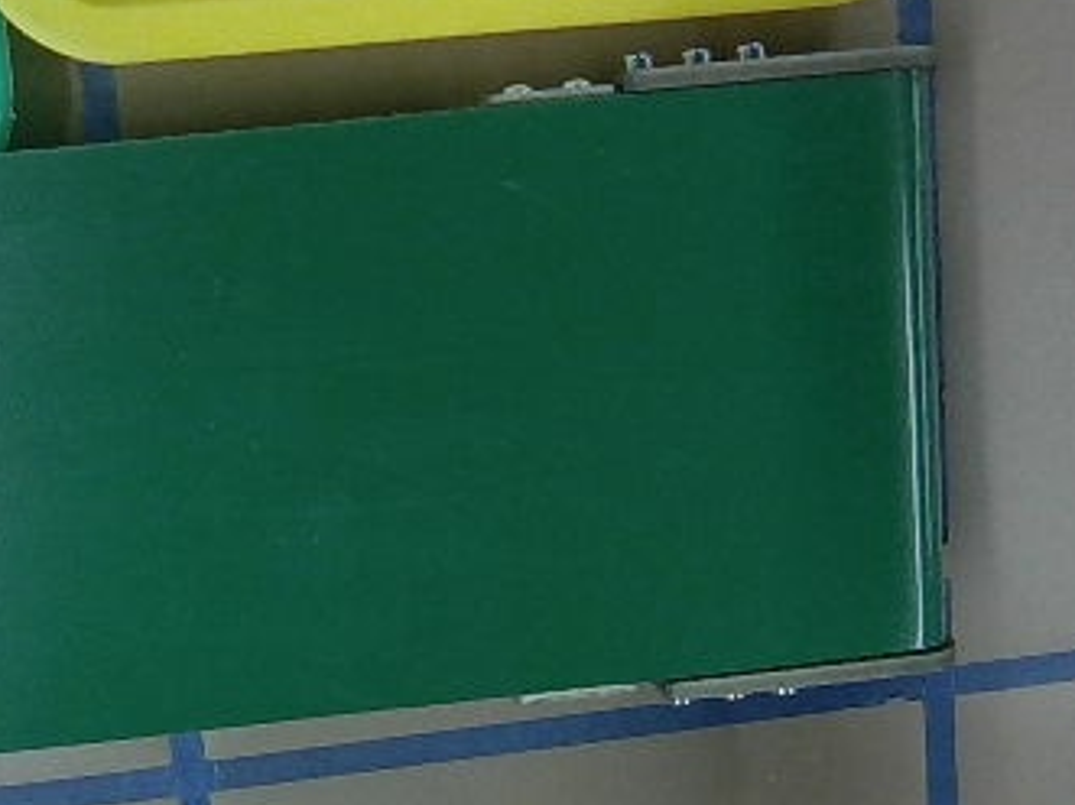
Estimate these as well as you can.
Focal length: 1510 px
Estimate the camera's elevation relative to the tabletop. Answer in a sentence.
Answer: The camera is 44.9 centimetres above the tabletop.
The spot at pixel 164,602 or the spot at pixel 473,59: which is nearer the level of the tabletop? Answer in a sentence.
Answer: Of the spot at pixel 164,602 and the spot at pixel 473,59, the spot at pixel 473,59 is lower.
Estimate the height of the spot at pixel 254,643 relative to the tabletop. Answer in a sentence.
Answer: Measured up from the tabletop, the spot at pixel 254,643 is at 6.9 centimetres.
